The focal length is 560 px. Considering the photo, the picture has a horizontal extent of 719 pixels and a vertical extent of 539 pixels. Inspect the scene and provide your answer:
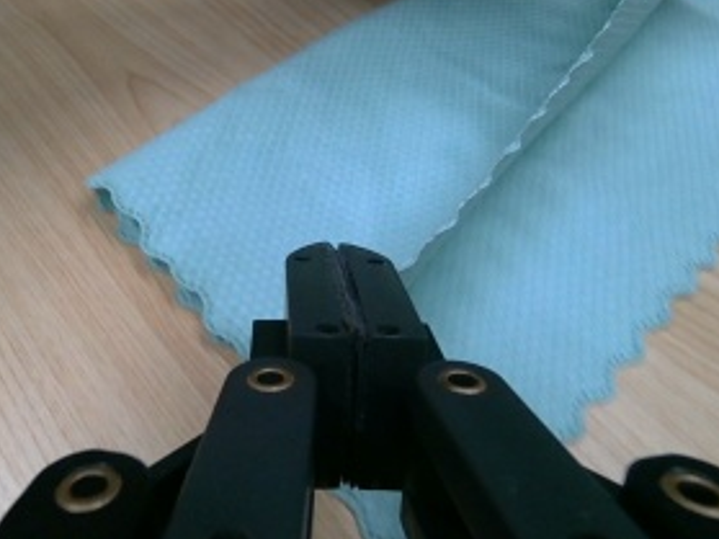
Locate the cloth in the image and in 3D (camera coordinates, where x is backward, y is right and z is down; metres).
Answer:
(413, 130), at (-0.180, 0.016, -0.044)

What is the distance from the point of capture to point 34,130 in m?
0.17

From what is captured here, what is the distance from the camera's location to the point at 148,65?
0.19 m

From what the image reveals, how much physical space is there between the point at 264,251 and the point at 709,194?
132 millimetres

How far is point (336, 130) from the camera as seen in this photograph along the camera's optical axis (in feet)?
0.58

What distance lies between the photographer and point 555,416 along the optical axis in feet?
0.42

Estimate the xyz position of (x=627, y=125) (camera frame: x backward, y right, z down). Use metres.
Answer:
(-0.194, 0.086, -0.047)

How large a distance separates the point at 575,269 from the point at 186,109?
128mm

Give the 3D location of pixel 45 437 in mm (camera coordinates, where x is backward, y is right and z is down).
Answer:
(-114, -68, 37)

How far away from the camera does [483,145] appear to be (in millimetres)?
179

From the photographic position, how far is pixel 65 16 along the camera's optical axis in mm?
209

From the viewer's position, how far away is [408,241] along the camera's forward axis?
151mm

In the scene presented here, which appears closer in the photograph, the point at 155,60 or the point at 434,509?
the point at 434,509

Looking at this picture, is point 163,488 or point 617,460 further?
point 617,460

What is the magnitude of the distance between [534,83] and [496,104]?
0.057 ft

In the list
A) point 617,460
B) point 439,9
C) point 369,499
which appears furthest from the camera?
point 439,9

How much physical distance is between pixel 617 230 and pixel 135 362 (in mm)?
133

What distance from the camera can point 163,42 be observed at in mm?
203
